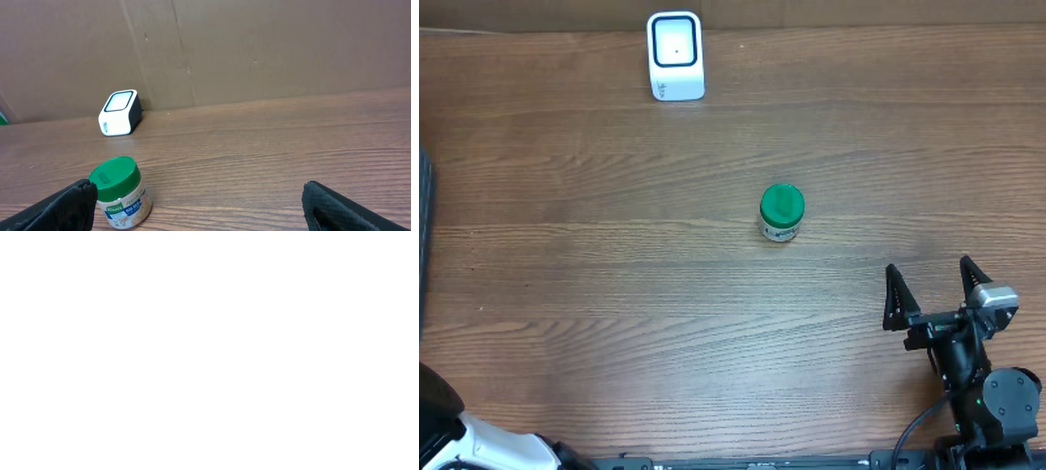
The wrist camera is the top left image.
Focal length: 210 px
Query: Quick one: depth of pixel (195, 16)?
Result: 54.6 cm
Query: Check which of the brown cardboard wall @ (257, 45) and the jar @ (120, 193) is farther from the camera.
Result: the brown cardboard wall
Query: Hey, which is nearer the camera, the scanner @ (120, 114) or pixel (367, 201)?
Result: pixel (367, 201)
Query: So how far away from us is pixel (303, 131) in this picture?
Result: 43.8 cm
